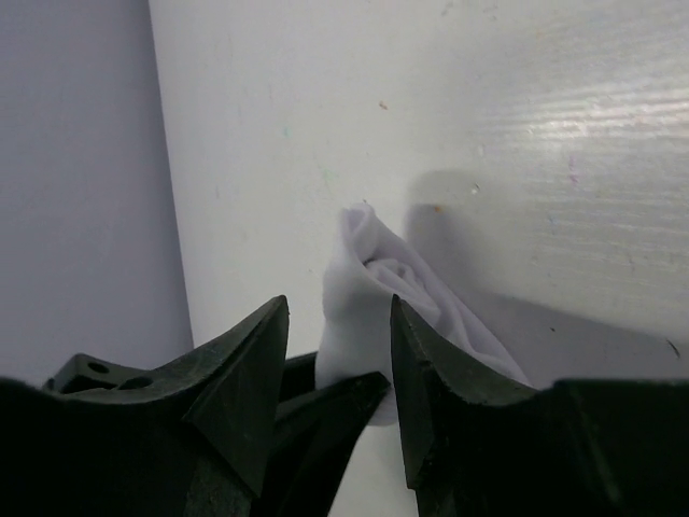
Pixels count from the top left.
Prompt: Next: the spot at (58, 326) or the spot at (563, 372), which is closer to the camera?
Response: the spot at (563, 372)

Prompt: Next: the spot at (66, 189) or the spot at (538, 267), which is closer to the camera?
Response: the spot at (538, 267)

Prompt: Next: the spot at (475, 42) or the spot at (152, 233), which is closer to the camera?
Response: the spot at (475, 42)

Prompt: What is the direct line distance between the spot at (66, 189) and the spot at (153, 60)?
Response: 0.220 m

